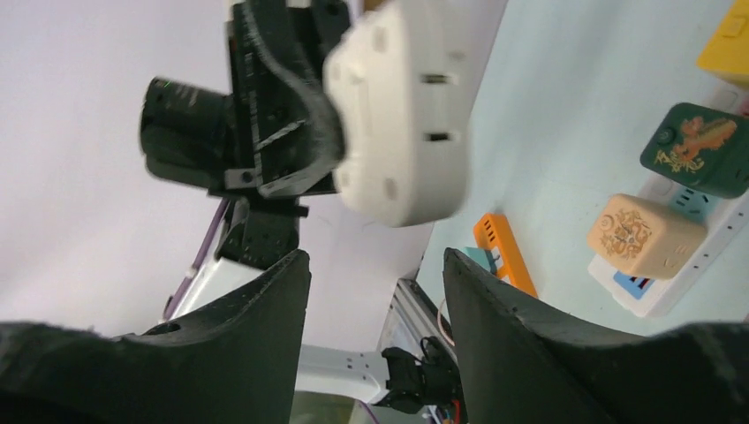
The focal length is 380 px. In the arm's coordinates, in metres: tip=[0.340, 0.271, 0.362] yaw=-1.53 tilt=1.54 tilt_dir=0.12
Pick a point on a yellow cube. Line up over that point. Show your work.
Yellow cube: at (643, 238)
Going straight down, the gripper lands: right of the image
Offset right in the image ≈ -0.033 m
Offset up in the image ≈ 0.087 m
Image right, in the arm's axes = (cos(yaw), sin(yaw)) = (cos(-1.53), sin(-1.53)) = (0.041, -0.999)
Image up, in the arm's axes = (-sin(yaw), cos(yaw)) = (0.999, 0.041)
Move = offset right · image right + offset up · image up = -0.033 · (0.041, -0.999) + 0.087 · (0.999, 0.041) = (0.086, 0.037) m
New position = tip + move = (0.340, 0.271) + (0.086, 0.037) = (0.426, 0.308) m
Length of the move = √(0.086² + 0.037²) = 0.094 m
Lined up to begin with (within 0.02 m)? 0.094 ≥ 0.02, so no
